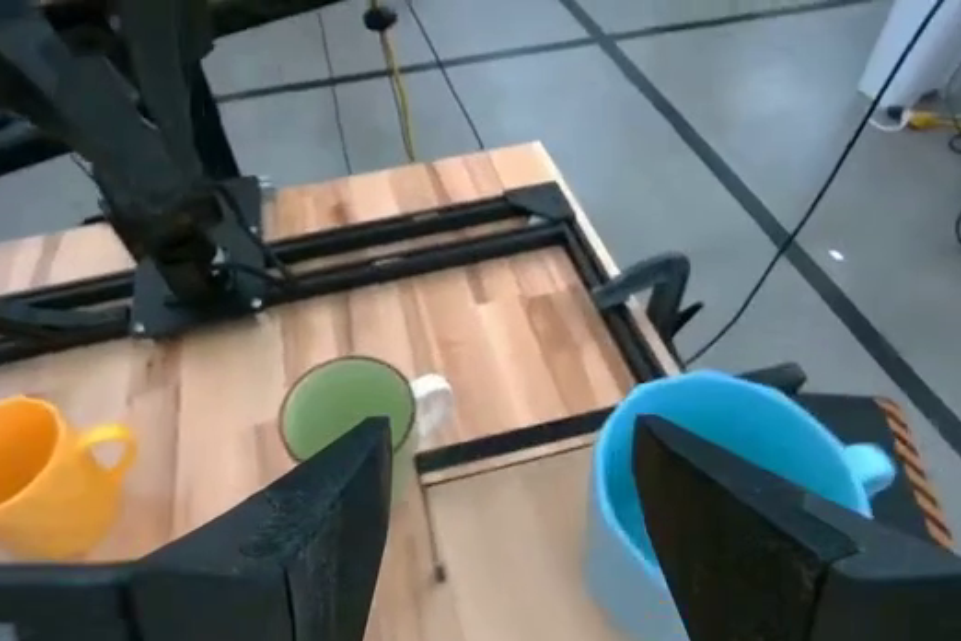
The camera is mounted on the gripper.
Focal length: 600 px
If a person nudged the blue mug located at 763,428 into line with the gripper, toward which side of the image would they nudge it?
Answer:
Left.
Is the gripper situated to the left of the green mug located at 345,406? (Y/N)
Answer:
N.
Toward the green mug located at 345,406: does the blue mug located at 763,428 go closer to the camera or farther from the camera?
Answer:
Farther.
